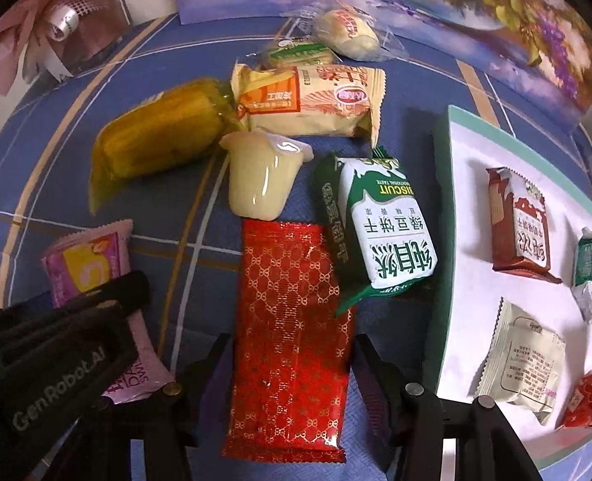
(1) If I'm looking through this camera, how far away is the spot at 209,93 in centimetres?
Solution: 12.1cm
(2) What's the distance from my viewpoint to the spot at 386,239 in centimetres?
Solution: 10.2cm
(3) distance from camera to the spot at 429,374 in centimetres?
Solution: 9.5cm
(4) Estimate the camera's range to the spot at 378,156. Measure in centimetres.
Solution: 13.8cm
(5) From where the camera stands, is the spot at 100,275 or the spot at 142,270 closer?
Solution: The spot at 100,275
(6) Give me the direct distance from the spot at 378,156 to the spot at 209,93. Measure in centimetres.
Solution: 10.1cm
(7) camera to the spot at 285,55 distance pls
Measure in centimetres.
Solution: 16.0cm
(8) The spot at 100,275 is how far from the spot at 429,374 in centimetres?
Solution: 16.4cm
